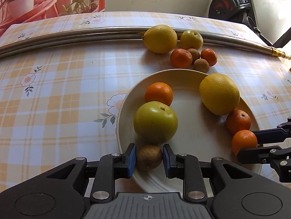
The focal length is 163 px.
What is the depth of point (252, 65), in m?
0.34
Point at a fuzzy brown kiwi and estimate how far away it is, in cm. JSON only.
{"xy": [149, 157], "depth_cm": 13.8}
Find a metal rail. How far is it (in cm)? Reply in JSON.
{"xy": [65, 37], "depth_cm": 26.5}
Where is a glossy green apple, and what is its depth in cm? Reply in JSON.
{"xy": [155, 122], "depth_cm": 14.8}
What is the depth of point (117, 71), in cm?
25.5
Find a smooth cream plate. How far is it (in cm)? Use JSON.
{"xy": [198, 135], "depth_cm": 20.4}
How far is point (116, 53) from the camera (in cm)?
28.2
